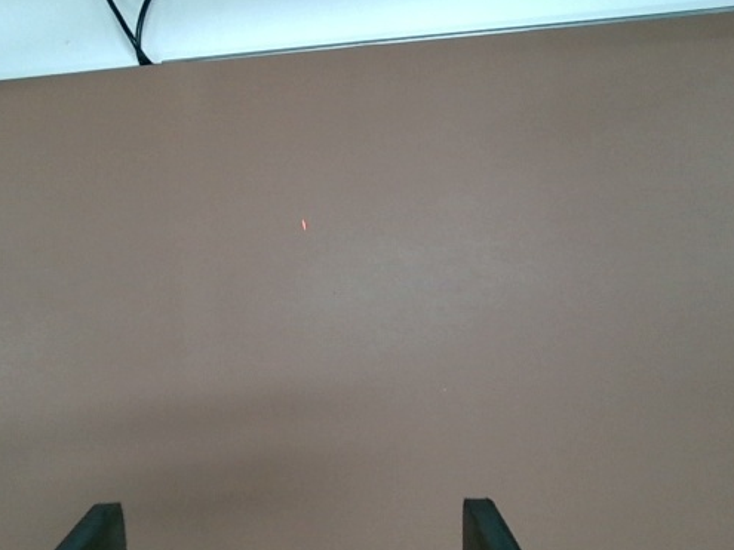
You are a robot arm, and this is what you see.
depth of the spot at (338, 57)
(Unit: millimeters)
640 mm
Depth of the spot at (696, 525) from the viewer in millimeters?
612 mm
How far is the spot at (725, 123) from me, looking through this camera in millimeters?
659 mm
Can you tell how far the spot at (48, 399) is from the camera in millimeters?
582 mm
Looking at this photo, what's the depth of the spot at (70, 246) in millimeters?
600 mm
